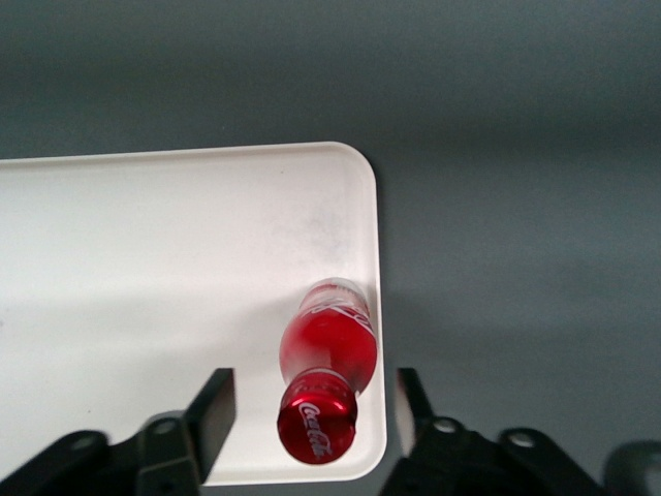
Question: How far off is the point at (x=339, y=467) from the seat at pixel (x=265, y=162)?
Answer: No seat in view, so I can't say.

